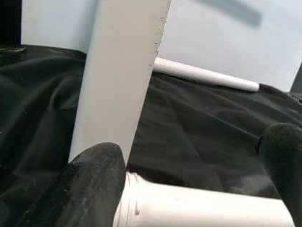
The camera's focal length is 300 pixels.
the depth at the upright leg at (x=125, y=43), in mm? ~165 millimeters.
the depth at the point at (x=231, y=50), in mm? ~817 millimeters.
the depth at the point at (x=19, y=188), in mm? ~234 millimeters.
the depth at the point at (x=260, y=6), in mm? ~786 millimeters.
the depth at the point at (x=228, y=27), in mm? ~790 millimeters.
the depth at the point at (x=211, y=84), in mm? ~681 millimeters.
